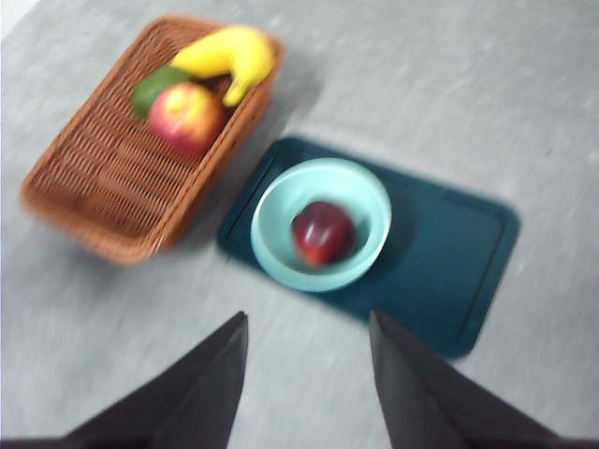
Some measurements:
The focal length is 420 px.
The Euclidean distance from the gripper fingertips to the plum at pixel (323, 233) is 9 inches.
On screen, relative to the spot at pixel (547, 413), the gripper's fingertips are higher.
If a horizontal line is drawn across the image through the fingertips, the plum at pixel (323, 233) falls above it.
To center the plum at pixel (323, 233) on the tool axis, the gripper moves 1 inch to the right and 3 inches down.
